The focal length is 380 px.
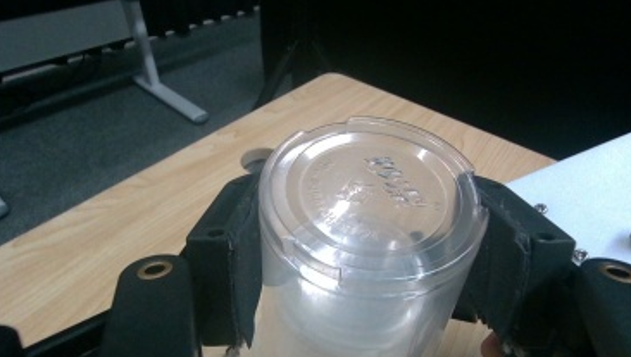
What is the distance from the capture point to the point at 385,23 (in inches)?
43.36

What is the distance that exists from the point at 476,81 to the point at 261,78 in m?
1.176

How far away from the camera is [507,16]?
2.761 ft

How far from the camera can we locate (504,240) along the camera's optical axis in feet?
0.255

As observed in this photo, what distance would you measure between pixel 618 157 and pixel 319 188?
11.0 centimetres

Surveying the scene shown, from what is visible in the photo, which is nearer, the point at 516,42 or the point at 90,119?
the point at 516,42

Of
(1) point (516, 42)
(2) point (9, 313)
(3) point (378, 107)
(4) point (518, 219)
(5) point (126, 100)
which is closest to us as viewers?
(4) point (518, 219)

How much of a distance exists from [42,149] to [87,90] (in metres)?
0.440

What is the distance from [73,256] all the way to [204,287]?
32.4 cm

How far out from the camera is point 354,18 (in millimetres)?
1183

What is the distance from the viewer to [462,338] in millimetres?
287

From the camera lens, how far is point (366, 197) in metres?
0.089

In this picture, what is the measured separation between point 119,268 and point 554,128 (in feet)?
3.063

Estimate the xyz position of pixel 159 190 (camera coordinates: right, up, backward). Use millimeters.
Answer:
(-164, -13, -400)

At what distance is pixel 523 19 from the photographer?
821mm

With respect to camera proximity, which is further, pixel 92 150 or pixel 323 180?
pixel 92 150

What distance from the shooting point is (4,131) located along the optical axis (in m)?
1.461

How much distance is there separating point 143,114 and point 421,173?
1687mm

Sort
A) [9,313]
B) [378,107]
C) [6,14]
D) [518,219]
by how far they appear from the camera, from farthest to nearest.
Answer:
[6,14] → [378,107] → [9,313] → [518,219]

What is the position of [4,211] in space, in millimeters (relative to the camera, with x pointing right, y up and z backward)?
(-923, -98, -1132)

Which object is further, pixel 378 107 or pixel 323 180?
pixel 378 107

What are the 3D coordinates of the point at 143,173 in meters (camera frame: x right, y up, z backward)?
(-0.189, 0.005, -0.419)

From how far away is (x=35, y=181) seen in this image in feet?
4.136
